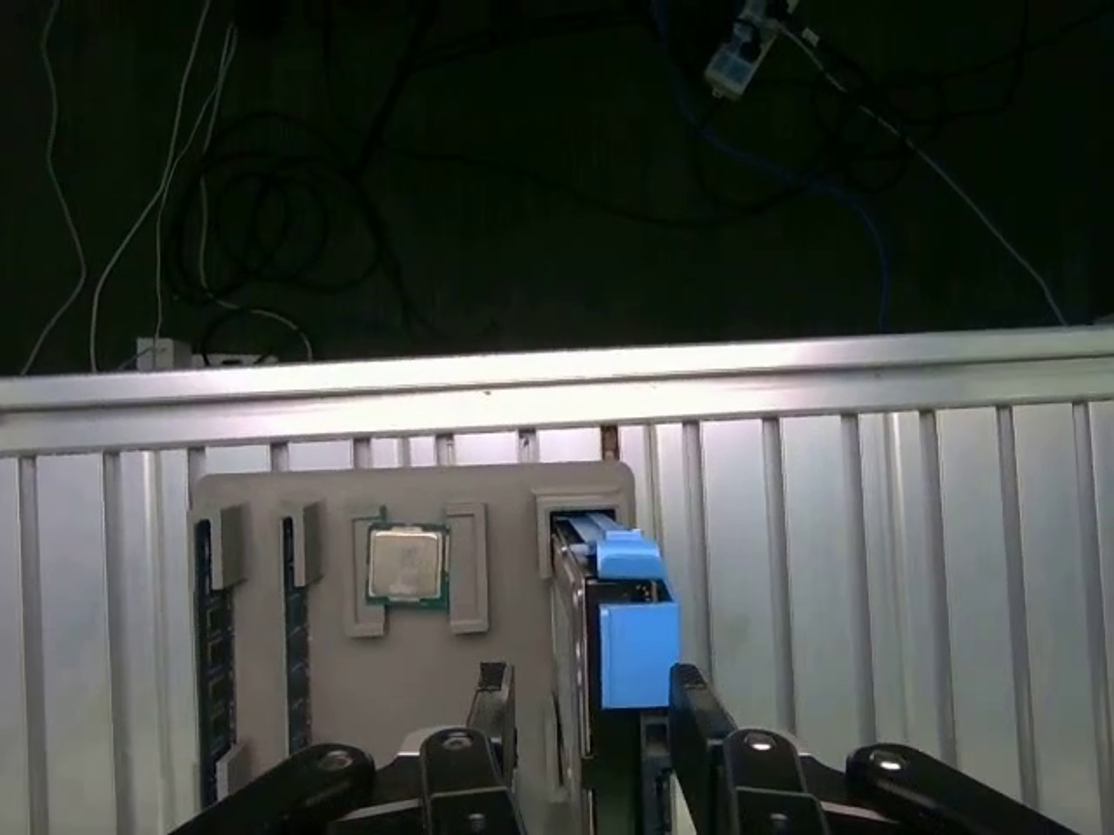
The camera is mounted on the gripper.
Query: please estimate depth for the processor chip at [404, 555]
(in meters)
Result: Roughly 0.310 meters from the viewpoint.
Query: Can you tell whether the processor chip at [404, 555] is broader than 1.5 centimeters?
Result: yes
